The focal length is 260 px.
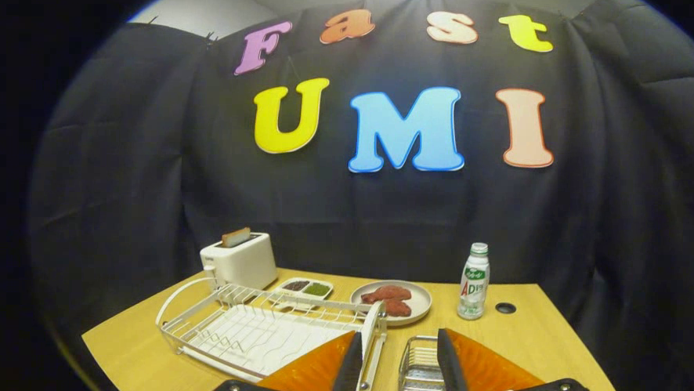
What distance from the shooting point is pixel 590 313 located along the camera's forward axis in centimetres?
46.6

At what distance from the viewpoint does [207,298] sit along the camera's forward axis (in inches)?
19.01

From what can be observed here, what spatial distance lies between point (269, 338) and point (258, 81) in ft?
3.323

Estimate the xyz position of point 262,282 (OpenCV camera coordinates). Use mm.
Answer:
(-260, 278, 693)

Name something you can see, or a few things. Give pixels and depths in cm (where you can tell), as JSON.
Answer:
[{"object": "small wire basket", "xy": [421, 377]}, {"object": "white dish rack", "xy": [262, 329], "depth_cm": 46.1}, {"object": "tabletop", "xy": [528, 333], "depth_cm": 34.5}, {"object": "bottle", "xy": [474, 282], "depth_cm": 43.9}, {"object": "two-part tray", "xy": [306, 287], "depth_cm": 67.2}, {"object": "round plate", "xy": [420, 303], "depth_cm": 53.7}]

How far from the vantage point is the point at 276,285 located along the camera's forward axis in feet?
2.368

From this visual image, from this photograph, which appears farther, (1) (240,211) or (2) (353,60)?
(1) (240,211)

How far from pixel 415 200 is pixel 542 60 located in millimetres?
758

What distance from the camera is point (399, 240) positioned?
74.9 cm

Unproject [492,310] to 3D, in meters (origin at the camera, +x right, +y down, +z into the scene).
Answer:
(0.331, 0.303, 0.468)

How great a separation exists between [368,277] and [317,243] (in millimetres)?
214

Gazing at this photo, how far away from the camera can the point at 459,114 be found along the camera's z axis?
2.246 ft

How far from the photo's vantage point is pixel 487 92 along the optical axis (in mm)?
656

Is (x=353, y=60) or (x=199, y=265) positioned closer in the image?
(x=353, y=60)

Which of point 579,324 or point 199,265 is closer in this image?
point 579,324

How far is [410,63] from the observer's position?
2.423ft

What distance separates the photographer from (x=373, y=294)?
602 mm

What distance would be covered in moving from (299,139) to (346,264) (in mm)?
508
